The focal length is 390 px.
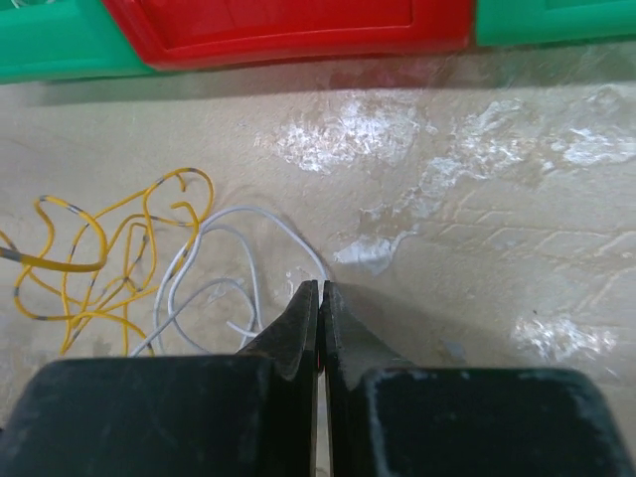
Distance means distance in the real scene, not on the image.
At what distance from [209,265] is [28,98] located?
0.157 m

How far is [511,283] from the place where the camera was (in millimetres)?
133

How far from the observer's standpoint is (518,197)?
0.430ft

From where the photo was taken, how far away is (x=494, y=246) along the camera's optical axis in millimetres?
135

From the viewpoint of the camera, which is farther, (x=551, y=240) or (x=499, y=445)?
(x=551, y=240)

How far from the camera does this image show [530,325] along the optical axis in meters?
0.132

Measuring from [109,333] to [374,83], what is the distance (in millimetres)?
185

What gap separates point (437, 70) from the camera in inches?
5.45

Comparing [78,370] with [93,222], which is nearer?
[78,370]

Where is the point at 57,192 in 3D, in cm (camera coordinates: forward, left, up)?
(22.0, 15.3, 3.0)

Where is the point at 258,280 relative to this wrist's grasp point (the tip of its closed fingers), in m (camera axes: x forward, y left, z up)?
(0.023, 0.028, 0.002)

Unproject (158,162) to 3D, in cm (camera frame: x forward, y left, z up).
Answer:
(19.0, 8.2, 4.0)

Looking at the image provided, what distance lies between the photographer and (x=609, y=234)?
4.79 inches

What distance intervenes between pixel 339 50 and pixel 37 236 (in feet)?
0.696

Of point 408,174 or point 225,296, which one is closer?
point 408,174

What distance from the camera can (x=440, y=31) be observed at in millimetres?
108

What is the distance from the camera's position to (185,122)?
182 mm

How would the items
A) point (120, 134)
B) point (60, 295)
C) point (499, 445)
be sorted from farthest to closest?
point (60, 295) > point (120, 134) > point (499, 445)

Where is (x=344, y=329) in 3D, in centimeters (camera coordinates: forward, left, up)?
(9.6, -0.4, -2.1)

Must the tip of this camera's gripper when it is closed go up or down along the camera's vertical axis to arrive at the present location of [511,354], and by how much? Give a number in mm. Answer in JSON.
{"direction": "down", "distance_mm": 20}

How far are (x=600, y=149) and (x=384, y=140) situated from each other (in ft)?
0.230

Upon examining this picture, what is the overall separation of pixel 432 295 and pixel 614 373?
6.1 centimetres

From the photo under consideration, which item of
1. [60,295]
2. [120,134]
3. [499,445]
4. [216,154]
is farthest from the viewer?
[60,295]

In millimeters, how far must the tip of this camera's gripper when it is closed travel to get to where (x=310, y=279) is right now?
15

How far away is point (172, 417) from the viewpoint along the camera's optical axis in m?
0.031

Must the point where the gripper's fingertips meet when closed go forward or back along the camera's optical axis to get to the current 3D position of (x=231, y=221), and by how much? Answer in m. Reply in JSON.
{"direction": "forward", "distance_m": 0.027}

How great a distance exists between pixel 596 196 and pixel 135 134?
0.199m
